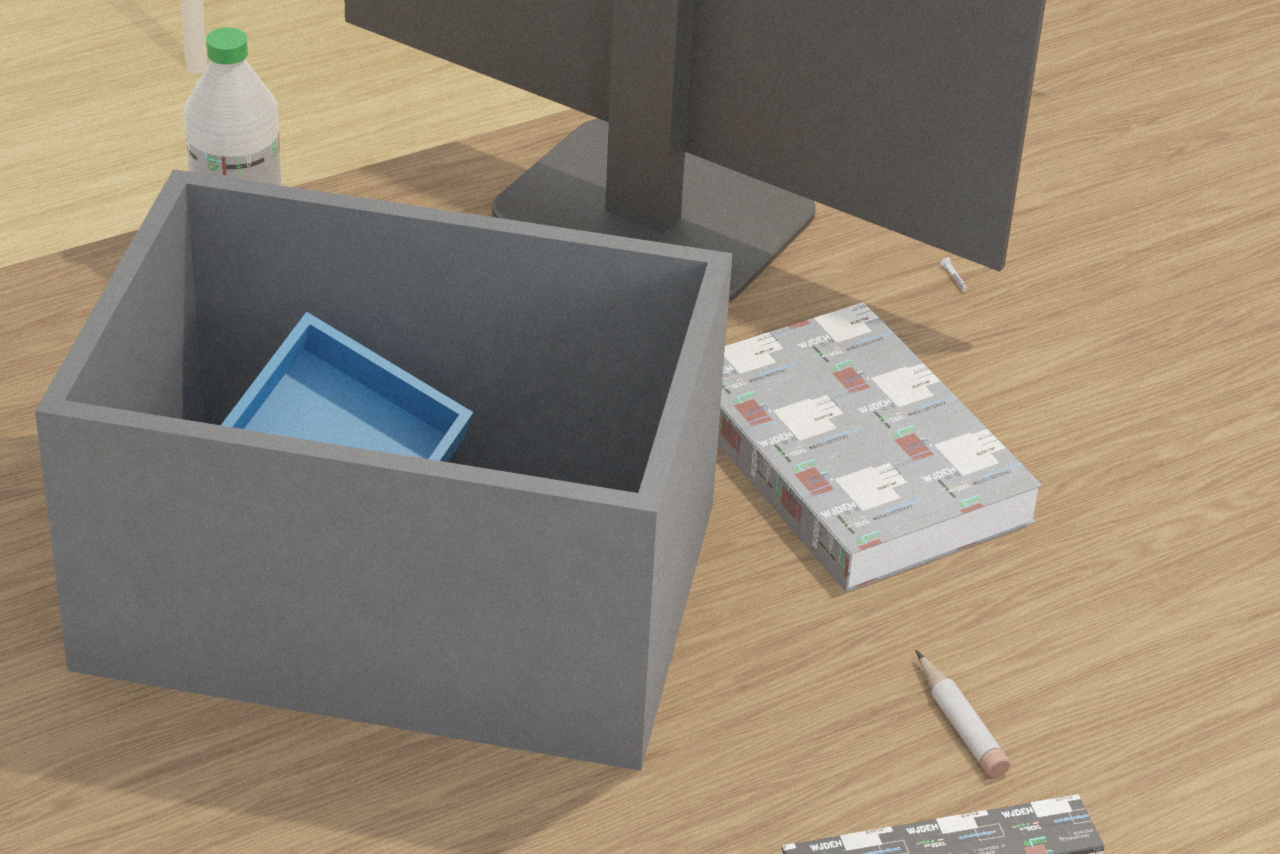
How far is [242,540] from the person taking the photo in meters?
1.729

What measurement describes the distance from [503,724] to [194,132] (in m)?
0.553

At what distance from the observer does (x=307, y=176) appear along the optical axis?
11.855 ft

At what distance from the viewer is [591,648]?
68.07 inches

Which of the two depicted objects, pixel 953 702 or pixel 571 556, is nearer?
pixel 571 556

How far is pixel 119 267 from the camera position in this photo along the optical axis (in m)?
1.805

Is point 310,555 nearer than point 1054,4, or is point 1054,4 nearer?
point 310,555

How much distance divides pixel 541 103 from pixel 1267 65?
1.478 meters

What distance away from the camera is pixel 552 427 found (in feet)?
6.401

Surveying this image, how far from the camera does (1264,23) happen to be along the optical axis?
2507 mm

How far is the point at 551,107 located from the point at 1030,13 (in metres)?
1.855

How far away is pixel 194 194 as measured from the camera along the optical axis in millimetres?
1883

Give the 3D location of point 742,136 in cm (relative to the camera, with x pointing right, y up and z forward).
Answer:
(7.8, 22.1, 214.9)

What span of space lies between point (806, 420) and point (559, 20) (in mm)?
400

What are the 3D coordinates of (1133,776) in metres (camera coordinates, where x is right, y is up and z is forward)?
(0.315, -0.223, 1.803)

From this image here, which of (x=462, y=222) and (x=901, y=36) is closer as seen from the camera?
(x=462, y=222)

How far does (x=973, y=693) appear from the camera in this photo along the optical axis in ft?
6.083
